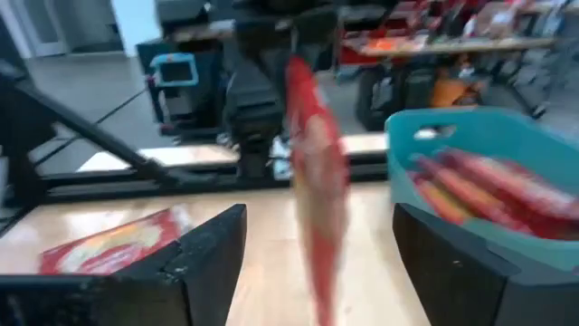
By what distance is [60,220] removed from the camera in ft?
1.409

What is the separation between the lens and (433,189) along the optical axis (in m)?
0.339

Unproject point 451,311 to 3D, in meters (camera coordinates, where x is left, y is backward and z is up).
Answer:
(-0.041, -0.073, -0.037)

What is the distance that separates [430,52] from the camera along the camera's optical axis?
8.329ft

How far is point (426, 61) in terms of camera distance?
8.944ft

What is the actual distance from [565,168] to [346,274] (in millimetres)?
274

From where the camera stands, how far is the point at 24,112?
0.416 m

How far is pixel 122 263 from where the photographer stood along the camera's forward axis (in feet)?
1.099

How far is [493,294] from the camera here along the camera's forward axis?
0.060m

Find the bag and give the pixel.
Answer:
[312,182]

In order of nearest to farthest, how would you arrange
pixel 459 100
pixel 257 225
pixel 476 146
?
pixel 257 225 < pixel 476 146 < pixel 459 100

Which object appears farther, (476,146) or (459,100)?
(459,100)

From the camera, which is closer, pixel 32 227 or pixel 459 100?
pixel 32 227

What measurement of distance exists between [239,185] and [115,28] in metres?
5.421

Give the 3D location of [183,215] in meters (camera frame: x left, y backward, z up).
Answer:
(0.156, -0.420, -0.074)

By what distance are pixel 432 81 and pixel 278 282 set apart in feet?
9.033

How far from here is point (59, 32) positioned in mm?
4542

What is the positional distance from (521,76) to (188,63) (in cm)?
355.1
